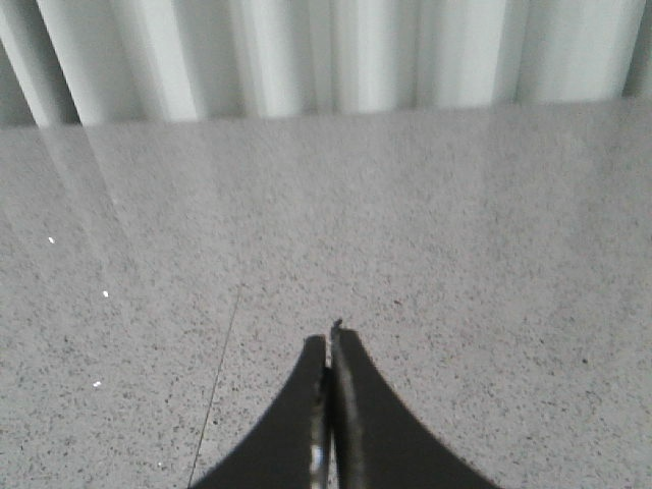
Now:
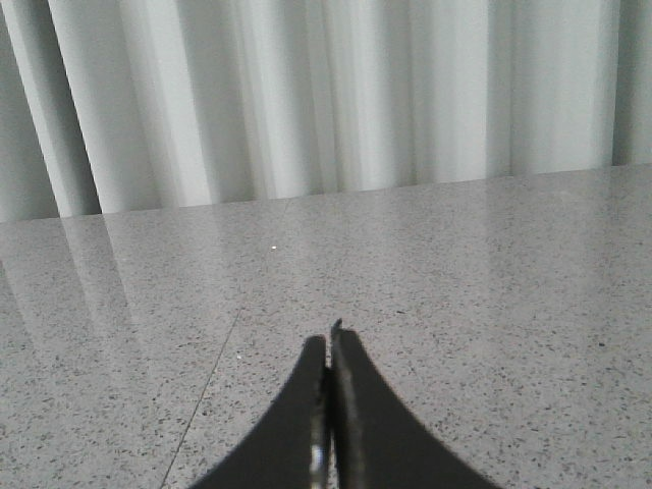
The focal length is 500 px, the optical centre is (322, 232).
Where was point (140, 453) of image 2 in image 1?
[159, 467]
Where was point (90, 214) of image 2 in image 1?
[68, 124]
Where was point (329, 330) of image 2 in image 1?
[329, 326]
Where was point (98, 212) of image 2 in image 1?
[76, 121]
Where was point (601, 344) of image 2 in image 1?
[584, 361]
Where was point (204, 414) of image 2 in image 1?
[215, 422]
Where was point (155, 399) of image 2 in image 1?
[167, 401]
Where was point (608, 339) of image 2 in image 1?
[591, 355]
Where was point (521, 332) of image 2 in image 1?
[511, 339]
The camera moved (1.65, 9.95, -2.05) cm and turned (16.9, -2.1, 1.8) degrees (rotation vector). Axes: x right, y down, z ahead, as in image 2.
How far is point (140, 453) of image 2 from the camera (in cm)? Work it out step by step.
Match in image 1: (159, 467)
Lens distortion: small
Without the rotation = (159, 467) rotated by (-16.9, 2.1, -1.8) degrees = (158, 685)
Parallax in y = 685 - 453 = 232 px
Pixels from centre = 685 - 232 = 453 px
Depth = (focal length × move down - pixels from centre × move ahead) / parallax = (500 × 9.95 - 453 × (-2.05)) / 232 = (4975 - (-928.65)) / 232 = 5903.65 / 232 = 25.4 cm
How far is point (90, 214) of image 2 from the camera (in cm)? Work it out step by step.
Match in image 1: (68, 124)
Lens distortion: small
Without the rotation = (68, 124) rotated by (-16.9, 2.1, -1.8) degrees = (94, 281)
Parallax in y = 281 - 214 = 67 px
Pixels from centre = 281 - 232 = 49 px
Depth = (focal length × move down - pixels from centre × move ahead) / parallax = (500 × 9.95 - 49 × (-2.05)) / 67 = (4975 - (-100.45)) / 67 = 5075.45 / 67 = 75.8 cm
